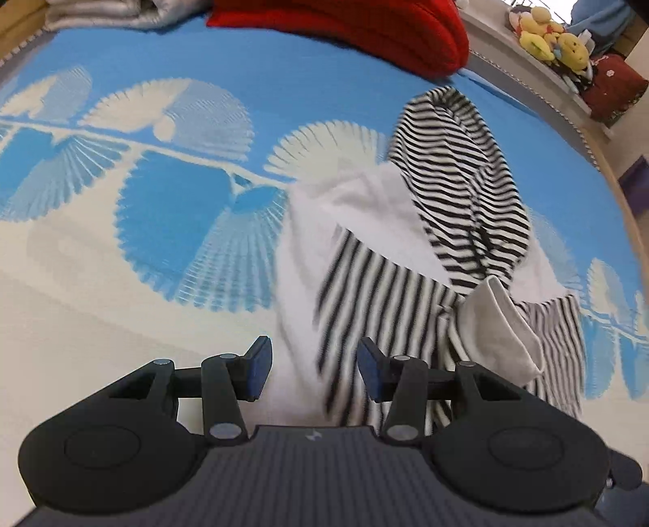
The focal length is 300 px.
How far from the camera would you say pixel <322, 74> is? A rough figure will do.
I'd estimate 0.43 m.

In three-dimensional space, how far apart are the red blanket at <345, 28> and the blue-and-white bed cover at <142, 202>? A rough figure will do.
Just about 0.51 m.

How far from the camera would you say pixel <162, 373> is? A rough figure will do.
That's 0.08 m.

